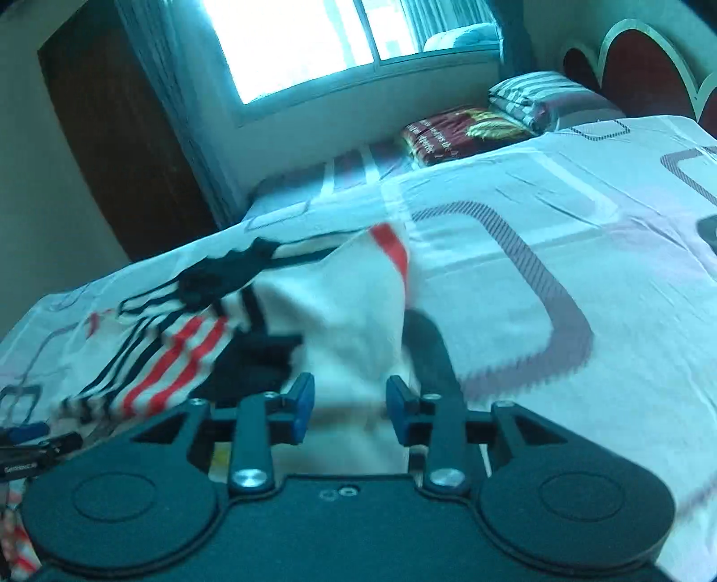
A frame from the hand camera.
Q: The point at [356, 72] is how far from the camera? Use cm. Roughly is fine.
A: 155 cm
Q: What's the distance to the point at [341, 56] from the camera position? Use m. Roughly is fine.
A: 1.56 m
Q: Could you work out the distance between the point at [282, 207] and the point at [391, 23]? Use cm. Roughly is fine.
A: 140 cm
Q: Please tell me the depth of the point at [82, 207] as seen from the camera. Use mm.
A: 1709 mm
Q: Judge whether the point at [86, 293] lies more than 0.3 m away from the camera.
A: yes
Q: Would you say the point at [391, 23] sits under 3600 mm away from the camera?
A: yes
